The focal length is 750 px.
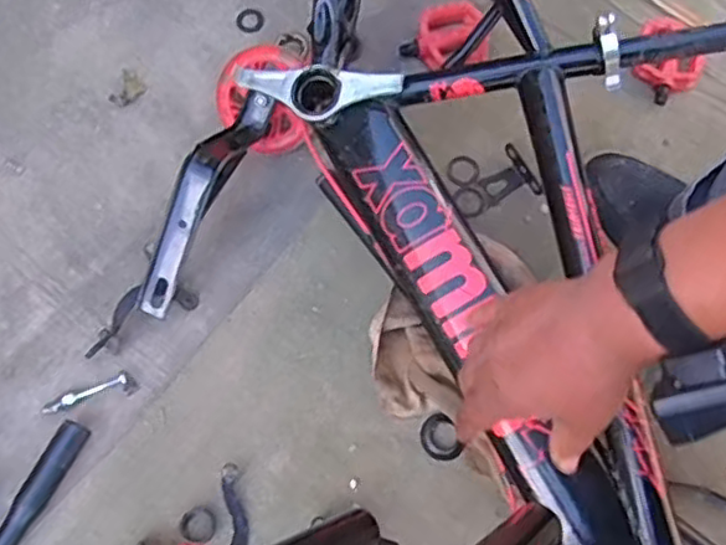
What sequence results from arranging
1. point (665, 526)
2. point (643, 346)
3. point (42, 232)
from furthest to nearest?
point (42, 232)
point (665, 526)
point (643, 346)

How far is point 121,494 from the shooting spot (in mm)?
691

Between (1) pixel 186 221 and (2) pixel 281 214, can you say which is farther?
(2) pixel 281 214

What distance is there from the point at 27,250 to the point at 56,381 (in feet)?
0.45

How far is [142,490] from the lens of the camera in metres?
0.69

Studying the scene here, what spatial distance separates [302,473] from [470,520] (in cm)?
16.3

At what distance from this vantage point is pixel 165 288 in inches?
28.59

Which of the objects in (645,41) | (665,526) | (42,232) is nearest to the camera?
(665,526)

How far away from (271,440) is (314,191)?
253 mm

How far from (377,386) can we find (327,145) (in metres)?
0.23

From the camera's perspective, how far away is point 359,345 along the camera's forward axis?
2.423 feet

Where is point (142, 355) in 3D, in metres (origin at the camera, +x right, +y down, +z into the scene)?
(-0.214, 0.080, 0.727)

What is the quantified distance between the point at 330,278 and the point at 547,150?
24.7cm

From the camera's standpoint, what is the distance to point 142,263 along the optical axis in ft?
2.48

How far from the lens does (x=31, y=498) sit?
2.199 feet

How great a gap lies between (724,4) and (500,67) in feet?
1.25

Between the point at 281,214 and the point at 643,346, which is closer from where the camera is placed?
the point at 643,346

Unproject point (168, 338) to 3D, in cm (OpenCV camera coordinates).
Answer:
(-19.0, 6.4, 73.2)

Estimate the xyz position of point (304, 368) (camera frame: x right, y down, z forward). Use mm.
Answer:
(-57, 93, 733)

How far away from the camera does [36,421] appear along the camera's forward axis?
2.318 feet

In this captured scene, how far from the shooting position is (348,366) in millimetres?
735

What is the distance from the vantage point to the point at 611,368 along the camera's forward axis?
40.0cm

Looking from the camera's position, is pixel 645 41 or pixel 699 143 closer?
pixel 645 41
